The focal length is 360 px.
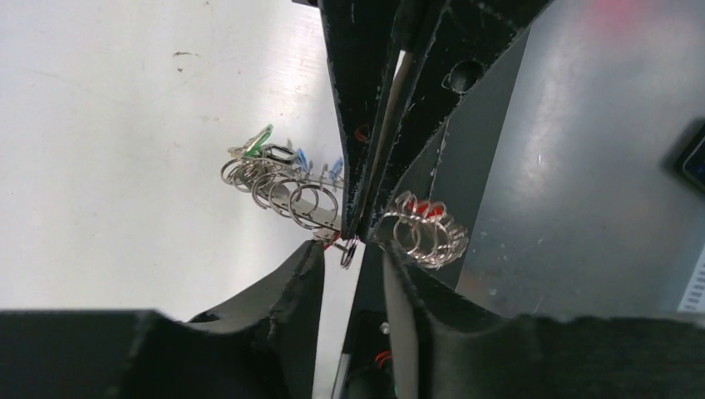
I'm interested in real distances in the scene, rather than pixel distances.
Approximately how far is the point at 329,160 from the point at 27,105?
1.073 feet

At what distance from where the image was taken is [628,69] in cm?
42.3

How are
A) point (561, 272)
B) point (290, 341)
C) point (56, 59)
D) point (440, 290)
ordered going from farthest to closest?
point (561, 272), point (56, 59), point (440, 290), point (290, 341)

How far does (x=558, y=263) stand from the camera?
47.5cm

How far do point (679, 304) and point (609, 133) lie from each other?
283mm

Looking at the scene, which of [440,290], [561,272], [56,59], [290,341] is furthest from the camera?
[561,272]

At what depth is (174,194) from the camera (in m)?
0.412

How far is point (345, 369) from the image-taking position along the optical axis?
1.567ft

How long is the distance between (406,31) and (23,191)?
49.8 centimetres

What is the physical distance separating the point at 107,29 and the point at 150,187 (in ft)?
0.553

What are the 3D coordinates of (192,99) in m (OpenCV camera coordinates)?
(-0.180, -0.113, 0.391)

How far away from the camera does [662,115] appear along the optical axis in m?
0.441

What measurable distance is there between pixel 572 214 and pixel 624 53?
19.9cm

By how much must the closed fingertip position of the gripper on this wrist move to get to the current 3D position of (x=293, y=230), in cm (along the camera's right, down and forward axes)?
(-7.6, 1.5, 28.4)

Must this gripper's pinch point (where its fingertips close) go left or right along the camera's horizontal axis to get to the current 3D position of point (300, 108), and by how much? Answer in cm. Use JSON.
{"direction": "left", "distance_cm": 6.2}

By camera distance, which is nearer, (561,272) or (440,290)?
(440,290)

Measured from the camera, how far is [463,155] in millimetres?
429

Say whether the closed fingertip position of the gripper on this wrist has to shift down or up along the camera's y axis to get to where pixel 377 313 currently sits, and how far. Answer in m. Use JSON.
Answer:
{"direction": "down", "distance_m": 0.125}

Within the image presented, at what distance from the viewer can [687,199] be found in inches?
18.54

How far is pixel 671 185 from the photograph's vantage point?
46.4 centimetres

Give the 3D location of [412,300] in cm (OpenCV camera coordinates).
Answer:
(1.3, 2.3, 8.4)

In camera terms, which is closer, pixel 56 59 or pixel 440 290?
pixel 440 290

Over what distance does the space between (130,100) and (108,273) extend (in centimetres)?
20.6

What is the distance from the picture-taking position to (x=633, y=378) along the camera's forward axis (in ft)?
0.098

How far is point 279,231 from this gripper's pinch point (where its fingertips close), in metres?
0.298

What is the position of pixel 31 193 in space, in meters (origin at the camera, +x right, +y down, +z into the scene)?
(-0.367, -0.010, 0.400)
